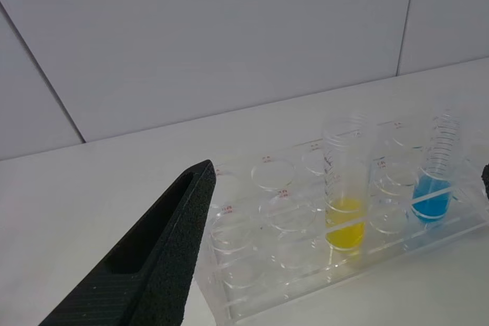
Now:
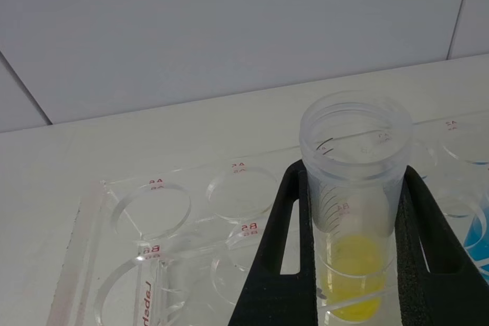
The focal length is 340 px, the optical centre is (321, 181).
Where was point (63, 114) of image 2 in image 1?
[95, 132]
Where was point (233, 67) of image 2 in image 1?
[230, 89]
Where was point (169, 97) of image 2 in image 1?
[179, 115]
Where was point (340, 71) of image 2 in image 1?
[312, 87]
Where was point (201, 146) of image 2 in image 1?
[213, 151]
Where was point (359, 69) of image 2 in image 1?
[326, 85]
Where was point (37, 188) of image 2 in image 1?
[89, 190]
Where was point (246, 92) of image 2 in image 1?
[240, 108]
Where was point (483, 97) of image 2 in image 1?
[419, 102]
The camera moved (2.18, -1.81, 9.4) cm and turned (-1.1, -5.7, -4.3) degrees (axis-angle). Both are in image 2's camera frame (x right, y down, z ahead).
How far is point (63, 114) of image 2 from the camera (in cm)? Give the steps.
In image 1: (95, 132)
Lens distortion: small
Without the rotation = (95, 132) rotated by (1.1, 5.7, 4.3) degrees = (144, 114)
Shift in x = 144 - 63 = 81 px
Pixels from centre = 144 - 321 = -177 px
Depth = (focal length · move right - pixels from centre · move ahead) / shift = (340 · 2.18 - (-177) · 9.4) / 81 = (741.2 - (-1663.8)) / 81 = 2405 / 81 = 29.7 cm
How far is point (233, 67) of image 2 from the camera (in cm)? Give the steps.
In image 1: (230, 89)
Lens distortion: small
Without the rotation = (230, 89) rotated by (1.1, 5.7, 4.3) degrees = (272, 79)
Shift in x = 272 - 233 = 39 px
Pixels from centre = 272 - 321 = -49 px
Depth = (focal length · move right - pixels from centre · move ahead) / shift = (340 · 2.18 - (-49) · 9.4) / 39 = (741.2 - (-460.6)) / 39 = 1201.8 / 39 = 30.8 cm
